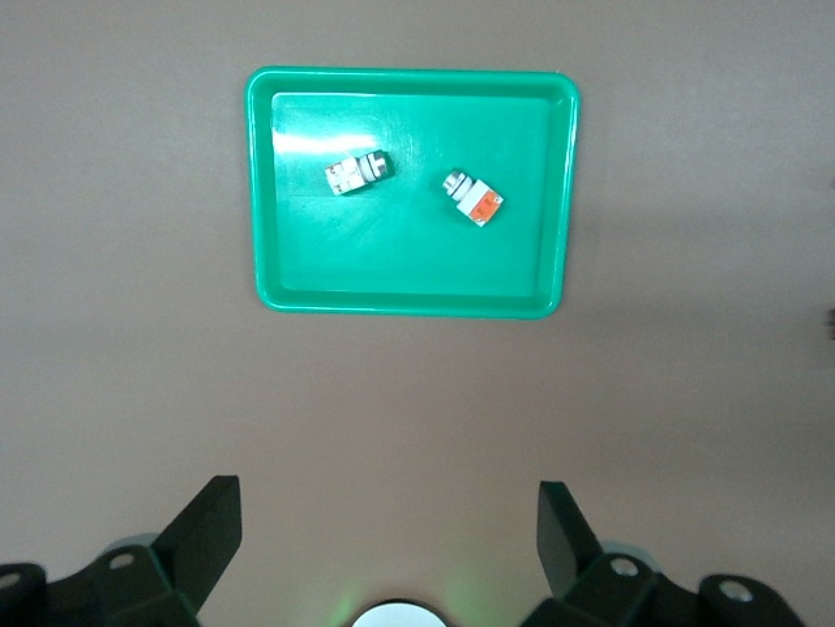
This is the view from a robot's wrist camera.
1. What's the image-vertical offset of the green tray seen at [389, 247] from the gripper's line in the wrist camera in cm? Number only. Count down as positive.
-10.7
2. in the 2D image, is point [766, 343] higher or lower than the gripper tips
Higher.
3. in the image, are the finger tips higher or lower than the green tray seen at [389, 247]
Lower.
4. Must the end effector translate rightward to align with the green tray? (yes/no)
No.
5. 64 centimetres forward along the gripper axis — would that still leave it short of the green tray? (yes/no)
No.
